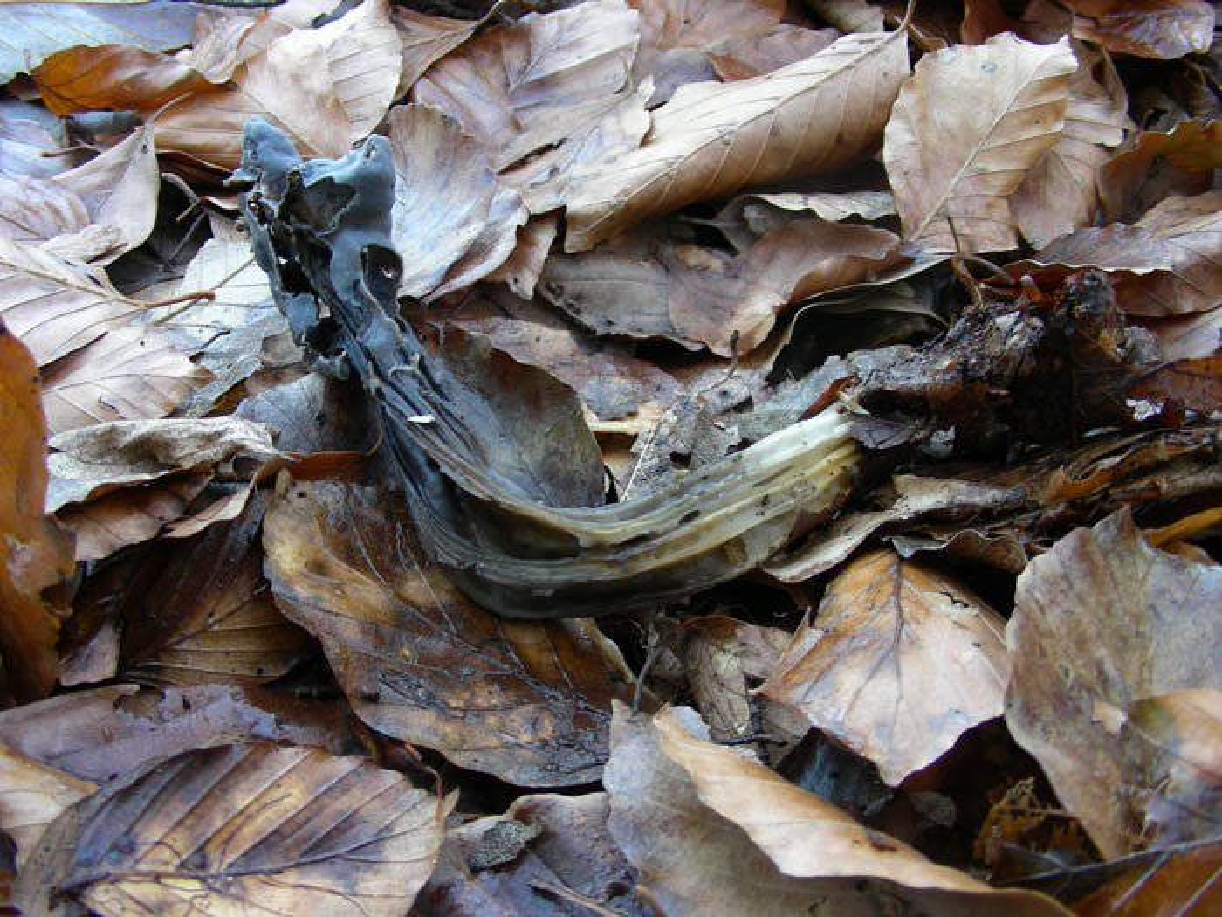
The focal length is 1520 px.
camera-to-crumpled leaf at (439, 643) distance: 0.23 m
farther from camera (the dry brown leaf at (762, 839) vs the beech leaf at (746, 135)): the beech leaf
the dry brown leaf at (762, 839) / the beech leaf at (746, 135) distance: 0.15 m
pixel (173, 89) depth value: 0.30 m
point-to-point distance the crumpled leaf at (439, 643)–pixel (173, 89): 0.14 m
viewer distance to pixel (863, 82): 0.29 m
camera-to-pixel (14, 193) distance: 0.29 m
